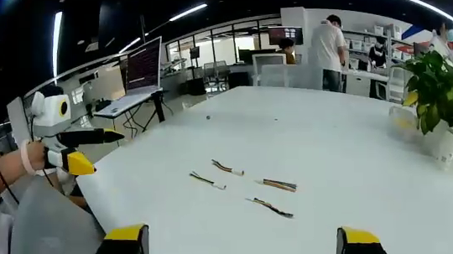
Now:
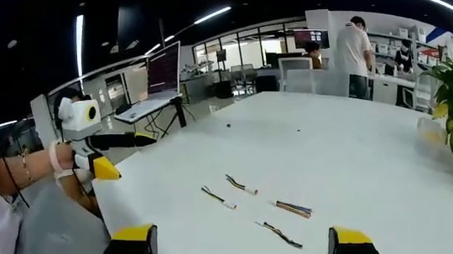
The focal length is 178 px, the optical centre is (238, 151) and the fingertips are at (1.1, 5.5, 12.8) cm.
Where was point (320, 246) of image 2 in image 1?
[310, 217]
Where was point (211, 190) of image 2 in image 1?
[200, 175]
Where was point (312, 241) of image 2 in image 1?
[301, 212]
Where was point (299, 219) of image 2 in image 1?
[286, 193]
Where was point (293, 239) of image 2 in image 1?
[283, 210]
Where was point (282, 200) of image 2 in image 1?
[269, 178]
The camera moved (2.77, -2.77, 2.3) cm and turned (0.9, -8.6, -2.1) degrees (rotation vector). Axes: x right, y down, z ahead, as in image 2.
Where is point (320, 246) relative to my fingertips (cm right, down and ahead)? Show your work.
In image 1: (310, 217)
Lens distortion: too large to triangulate
Depth ~ 21.5 cm
Right of the camera ~ 12.1 cm
Down from the camera ~ 14.1 cm
From the fingertips = (right, down, depth) - fingertips = (12.1, 14.1, 21.5) - (1.1, 5.5, 12.8) = (11.0, 8.6, 8.7) cm
Would closing now pinch that exact spot? no
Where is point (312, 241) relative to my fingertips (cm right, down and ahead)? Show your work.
In image 1: (301, 212)
Lens distortion: too large to triangulate
Depth ~ 22.7 cm
Right of the camera ~ 11.1 cm
Down from the camera ~ 13.5 cm
From the fingertips = (right, down, depth) - fingertips = (11.1, 13.5, 22.7) - (1.1, 5.5, 12.8) = (10.0, 8.0, 9.9) cm
Would closing now pinch that exact spot? no
